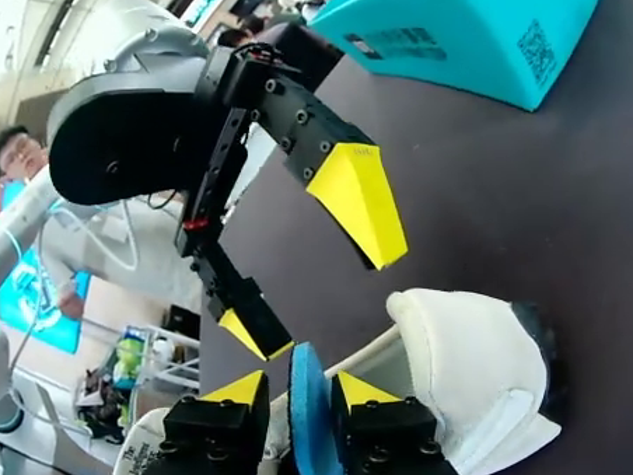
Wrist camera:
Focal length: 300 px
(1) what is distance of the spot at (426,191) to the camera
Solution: Roughly 10.2 inches.
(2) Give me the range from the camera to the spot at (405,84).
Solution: Roughly 14.3 inches.
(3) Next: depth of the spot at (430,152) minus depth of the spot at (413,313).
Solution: Roughly 7.6 inches.
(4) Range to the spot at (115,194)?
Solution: Roughly 5.0 inches.
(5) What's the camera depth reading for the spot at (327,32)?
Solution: Roughly 15.2 inches.
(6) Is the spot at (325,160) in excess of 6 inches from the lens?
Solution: No.
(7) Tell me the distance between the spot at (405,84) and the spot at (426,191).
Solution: Roughly 8.0 inches.
